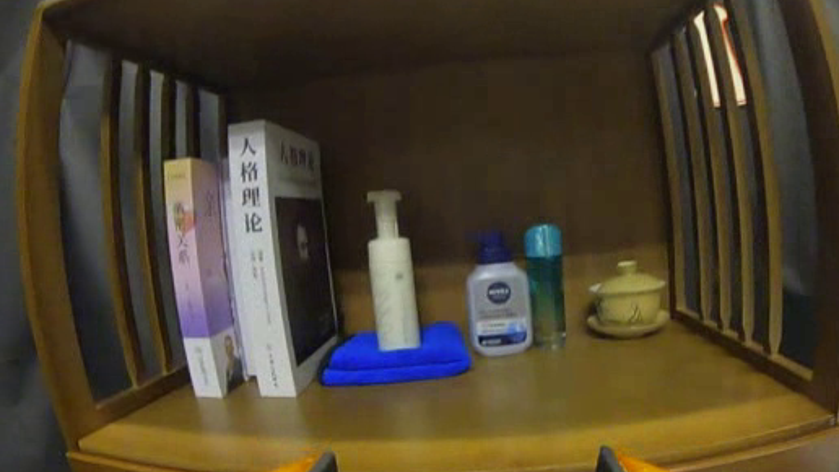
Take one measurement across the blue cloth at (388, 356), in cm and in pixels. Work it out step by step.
Real span ≈ 12.8 cm
Opposite edges: (327, 365), (465, 346)
Apparent span = √((465 - 327)² + (365 - 346)²) = 139 px
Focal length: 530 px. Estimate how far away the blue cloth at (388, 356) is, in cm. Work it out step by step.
Distance from the camera = focal length · real span / apparent span = 530 · 12.8 / 139 = 48.8 cm
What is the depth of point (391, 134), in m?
0.61
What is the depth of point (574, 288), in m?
0.61
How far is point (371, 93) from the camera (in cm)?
60.5
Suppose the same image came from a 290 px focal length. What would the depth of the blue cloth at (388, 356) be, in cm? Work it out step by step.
Distance from the camera = focal length · real span / apparent span = 290 · 12.8 / 139 = 26.7 cm
